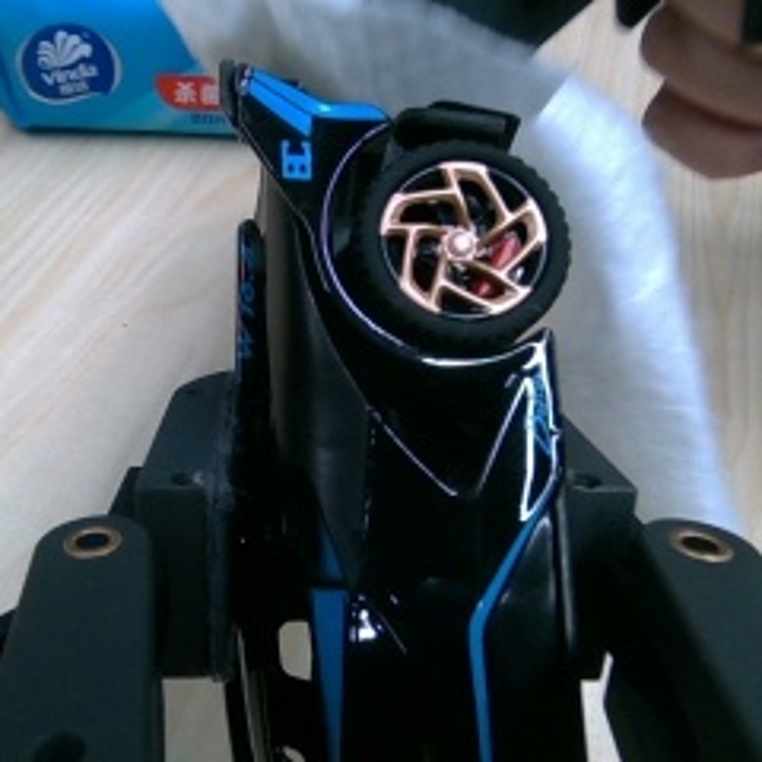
Input: how wide would u say the wheel is
Answer in a sentence.
Output: The estimated width of the wheel is 22 millimetres.
